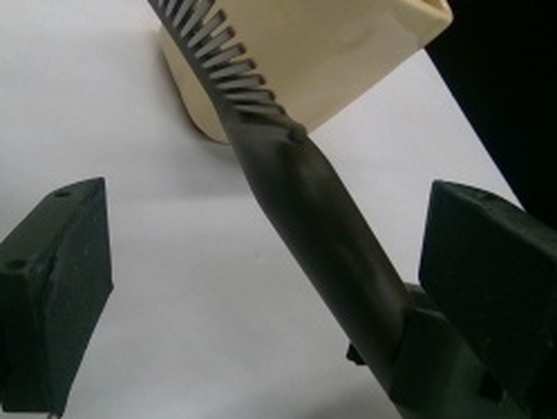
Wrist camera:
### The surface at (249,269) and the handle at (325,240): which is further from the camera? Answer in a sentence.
Of the surface at (249,269) and the handle at (325,240), the one with the larger depth is the surface at (249,269).

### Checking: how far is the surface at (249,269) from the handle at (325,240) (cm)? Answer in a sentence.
distance from the surface at (249,269) to the handle at (325,240) is roughly 12 cm

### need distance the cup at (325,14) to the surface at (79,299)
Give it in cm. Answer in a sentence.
The cup at (325,14) and the surface at (79,299) are 15 cm apart.

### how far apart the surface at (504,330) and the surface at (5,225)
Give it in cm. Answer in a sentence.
From the surface at (504,330) to the surface at (5,225) it is 15 cm.

